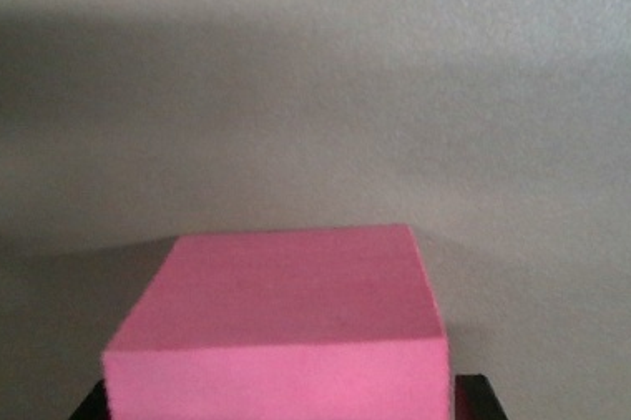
Judging by the wrist camera, the tool tip reaches alignment with the red block by moving up.
